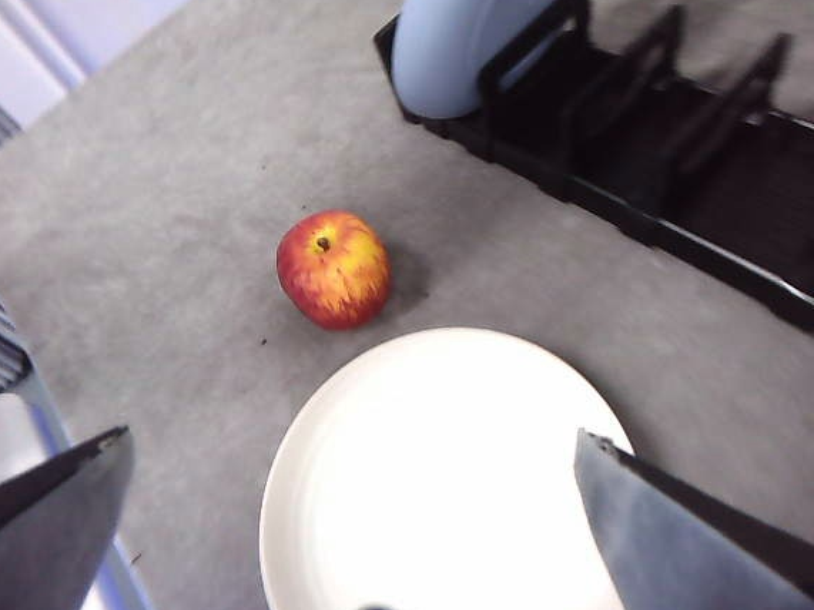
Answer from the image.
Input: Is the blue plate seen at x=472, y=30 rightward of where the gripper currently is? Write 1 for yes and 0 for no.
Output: 1
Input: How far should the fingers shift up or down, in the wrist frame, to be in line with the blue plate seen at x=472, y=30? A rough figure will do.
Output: Up 93 mm
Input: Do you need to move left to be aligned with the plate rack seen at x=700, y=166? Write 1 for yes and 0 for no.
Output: 0
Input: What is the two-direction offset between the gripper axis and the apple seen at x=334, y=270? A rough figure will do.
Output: Left 21 mm, down 40 mm
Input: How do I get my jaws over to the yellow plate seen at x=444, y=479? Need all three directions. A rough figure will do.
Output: Right 43 mm, down 142 mm, forward 189 mm
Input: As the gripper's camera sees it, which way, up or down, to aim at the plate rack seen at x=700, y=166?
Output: Up
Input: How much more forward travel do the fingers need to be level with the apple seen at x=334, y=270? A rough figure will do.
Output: Around 258 mm
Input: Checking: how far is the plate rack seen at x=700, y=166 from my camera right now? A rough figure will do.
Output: Around 383 mm
